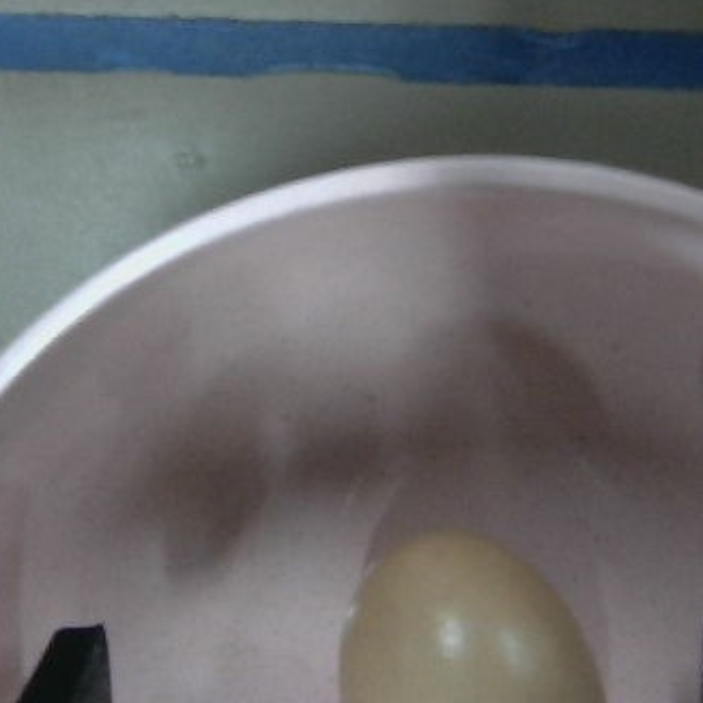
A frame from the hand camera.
Relative to where the hand is now, is the egg at (471, 689) left or right?
Right
